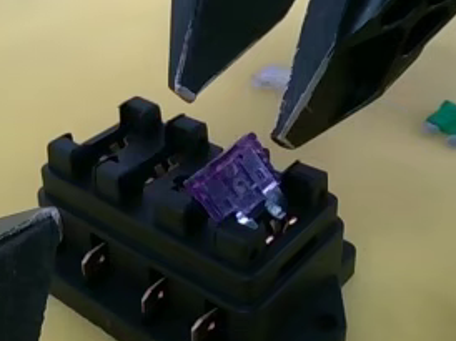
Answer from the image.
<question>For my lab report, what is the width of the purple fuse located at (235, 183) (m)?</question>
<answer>0.017 metres</answer>
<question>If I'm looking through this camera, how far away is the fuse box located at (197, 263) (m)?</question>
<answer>0.129 metres</answer>
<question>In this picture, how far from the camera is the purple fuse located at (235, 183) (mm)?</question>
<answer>131 millimetres</answer>
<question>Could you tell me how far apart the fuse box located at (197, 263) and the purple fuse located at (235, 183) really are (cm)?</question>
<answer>1.8 centimetres</answer>
